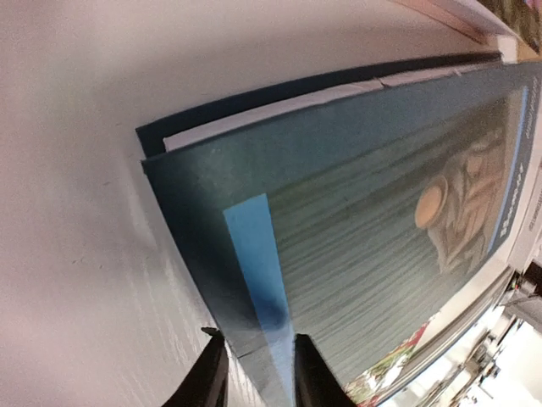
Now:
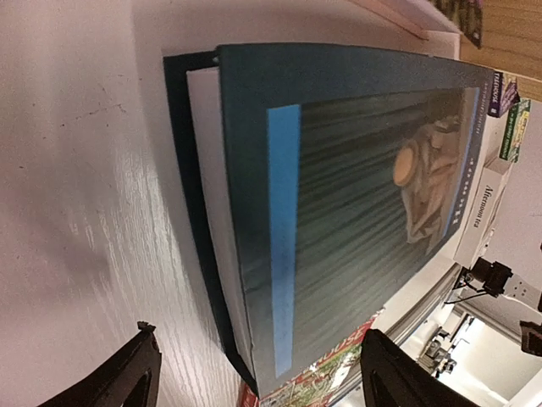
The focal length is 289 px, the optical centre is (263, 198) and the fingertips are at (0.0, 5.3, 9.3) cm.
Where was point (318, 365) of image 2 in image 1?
[372, 366]
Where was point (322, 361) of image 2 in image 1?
[377, 362]
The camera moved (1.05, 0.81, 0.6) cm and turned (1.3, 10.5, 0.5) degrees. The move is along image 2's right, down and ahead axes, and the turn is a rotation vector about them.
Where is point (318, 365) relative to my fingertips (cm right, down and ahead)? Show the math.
Same point in image 1: (372, 366)
Lens distortion: too large to triangulate
Estimated depth ~ 22.6 cm
Right of the camera ~ 5.0 cm
Down from the camera ~ 14.9 cm
From the fingertips = (right, down, depth) - fingertips = (5.0, 14.9, 22.6) - (0.0, 5.3, 9.3) = (5.0, 9.6, 13.3) cm
Between the fingers? no
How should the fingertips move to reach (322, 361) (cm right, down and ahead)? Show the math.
Same point in image 1: (377, 362)
Lens distortion: too large to triangulate
Estimated depth ~ 22.7 cm
Right of the camera ~ 5.3 cm
Down from the camera ~ 14.6 cm
From the fingertips = (right, down, depth) - fingertips = (5.3, 14.6, 22.7) - (0.0, 5.3, 9.3) = (5.3, 9.3, 13.4) cm
Between the fingers? no
